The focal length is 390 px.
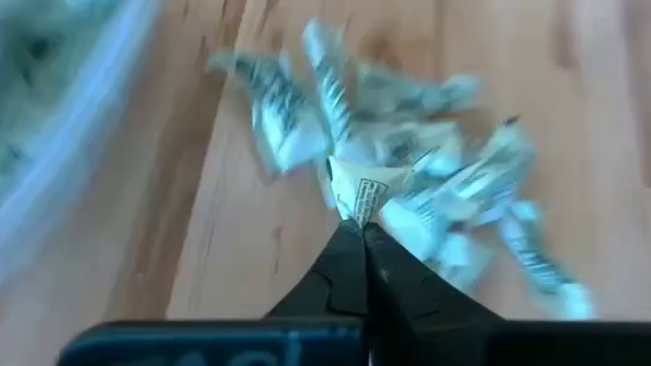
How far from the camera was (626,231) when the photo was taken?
191mm

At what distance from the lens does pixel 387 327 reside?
0.246ft

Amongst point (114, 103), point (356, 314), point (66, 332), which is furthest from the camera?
point (114, 103)

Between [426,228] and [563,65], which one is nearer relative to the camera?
[426,228]

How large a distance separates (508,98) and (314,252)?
0.13 meters

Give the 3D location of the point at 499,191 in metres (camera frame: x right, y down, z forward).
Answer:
(0.070, 0.004, 0.155)

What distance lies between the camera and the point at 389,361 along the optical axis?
0.244 feet

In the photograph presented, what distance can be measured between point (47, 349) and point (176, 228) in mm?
49

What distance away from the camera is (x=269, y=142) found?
0.470 feet

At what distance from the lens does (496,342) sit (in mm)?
37

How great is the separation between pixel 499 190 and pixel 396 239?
4.7 centimetres

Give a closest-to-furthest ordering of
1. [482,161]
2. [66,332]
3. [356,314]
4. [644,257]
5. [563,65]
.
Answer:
[356,314], [66,332], [482,161], [644,257], [563,65]

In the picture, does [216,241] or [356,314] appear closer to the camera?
[356,314]

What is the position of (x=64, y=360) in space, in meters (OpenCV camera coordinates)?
(-0.025, 0.017, 0.036)

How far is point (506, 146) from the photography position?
159 millimetres

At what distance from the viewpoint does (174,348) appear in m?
0.04

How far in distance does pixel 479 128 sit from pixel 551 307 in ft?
0.27

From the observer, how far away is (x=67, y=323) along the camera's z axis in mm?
115

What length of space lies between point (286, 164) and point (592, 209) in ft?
0.51

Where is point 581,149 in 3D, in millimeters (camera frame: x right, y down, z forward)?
(133, -18, 197)

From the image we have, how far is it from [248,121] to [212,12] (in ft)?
0.16

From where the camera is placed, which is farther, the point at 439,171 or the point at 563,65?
the point at 563,65

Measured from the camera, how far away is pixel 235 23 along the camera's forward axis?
0.517 ft
